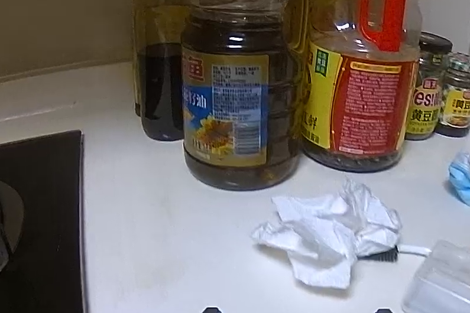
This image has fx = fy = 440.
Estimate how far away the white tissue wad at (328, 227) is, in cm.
32.4
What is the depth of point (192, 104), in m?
0.36
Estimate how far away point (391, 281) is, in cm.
32.2
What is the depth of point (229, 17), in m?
0.32
